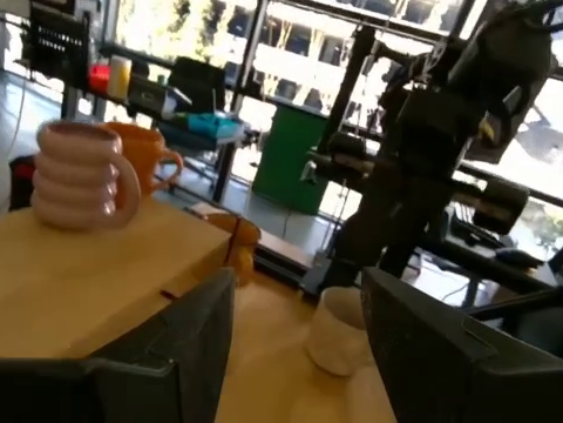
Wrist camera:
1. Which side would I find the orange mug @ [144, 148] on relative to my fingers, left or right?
Left
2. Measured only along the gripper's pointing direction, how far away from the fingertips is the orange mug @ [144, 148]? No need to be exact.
39 cm
